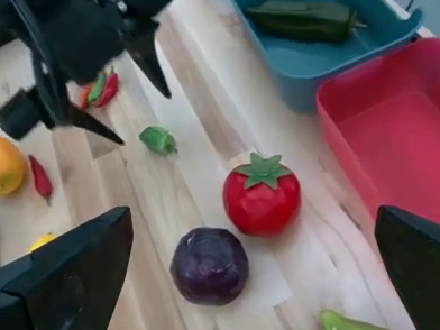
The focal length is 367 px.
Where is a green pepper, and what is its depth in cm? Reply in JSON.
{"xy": [304, 17], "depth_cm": 41.2}
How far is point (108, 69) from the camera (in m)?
0.493
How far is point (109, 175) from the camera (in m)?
0.412
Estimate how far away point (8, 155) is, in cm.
40.9
